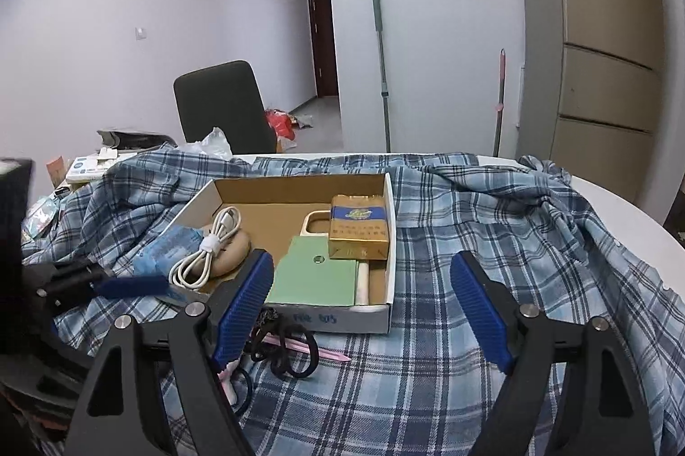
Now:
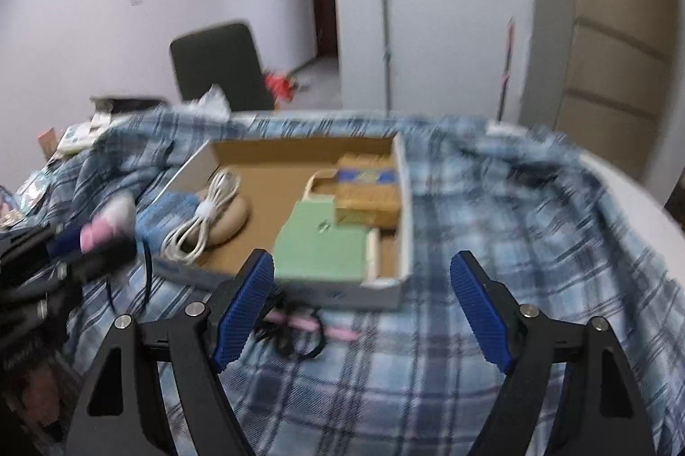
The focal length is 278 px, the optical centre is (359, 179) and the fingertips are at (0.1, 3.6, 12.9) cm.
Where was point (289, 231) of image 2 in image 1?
[287, 262]
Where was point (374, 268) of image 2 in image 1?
[365, 296]
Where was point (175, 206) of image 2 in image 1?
[181, 239]
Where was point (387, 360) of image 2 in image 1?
[377, 380]
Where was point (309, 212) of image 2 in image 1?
[305, 246]
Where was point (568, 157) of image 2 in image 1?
[555, 182]
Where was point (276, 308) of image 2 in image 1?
[273, 333]
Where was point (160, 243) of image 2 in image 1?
[167, 272]
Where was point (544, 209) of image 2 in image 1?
[532, 234]
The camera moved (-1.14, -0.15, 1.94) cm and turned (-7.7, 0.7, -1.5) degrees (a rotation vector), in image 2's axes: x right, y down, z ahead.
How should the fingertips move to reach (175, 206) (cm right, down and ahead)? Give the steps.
In image 1: (181, 239)
Lens distortion: too large to triangulate
Depth ≈ 20.9 cm
Right of the camera ≈ -16.6 cm
Down from the camera ≈ 2.4 cm
Offset = (right, down, depth) − fingertips = (-16.6, 2.4, 20.9) − (0.1, 3.6, 12.9) = (-16.7, -1.2, 8.0) cm
Between the fingers? no
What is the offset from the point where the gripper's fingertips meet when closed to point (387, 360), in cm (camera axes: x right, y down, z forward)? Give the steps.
In image 1: (377, 380)
Lens distortion: too large to triangulate
Depth ≈ 15.2 cm
Right of the camera ≈ 1.8 cm
Down from the camera ≈ 11.8 cm
Offset = (right, down, depth) − fingertips = (1.8, 11.8, 15.2) − (0.1, 3.6, 12.9) = (1.7, 8.2, 2.3) cm
Between the fingers? no
